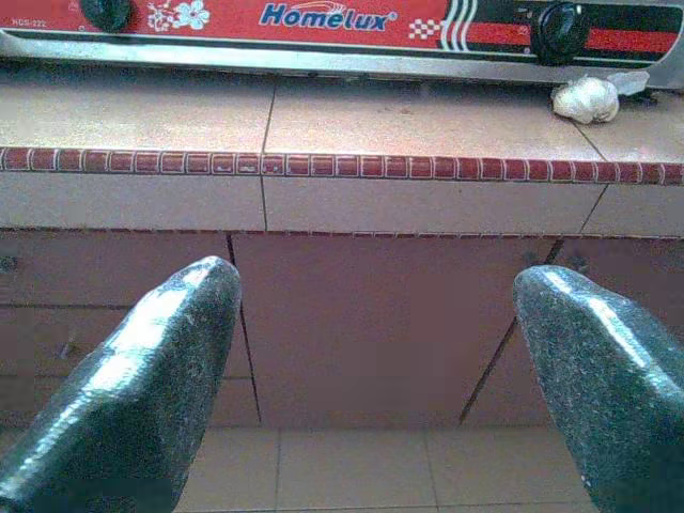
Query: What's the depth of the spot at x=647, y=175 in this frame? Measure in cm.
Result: 35.0
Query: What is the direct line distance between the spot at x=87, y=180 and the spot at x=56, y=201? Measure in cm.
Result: 3.8
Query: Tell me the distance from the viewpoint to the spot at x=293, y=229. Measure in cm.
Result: 37.2
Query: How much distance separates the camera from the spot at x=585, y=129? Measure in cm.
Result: 38.6
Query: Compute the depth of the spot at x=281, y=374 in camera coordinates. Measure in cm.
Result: 68.2
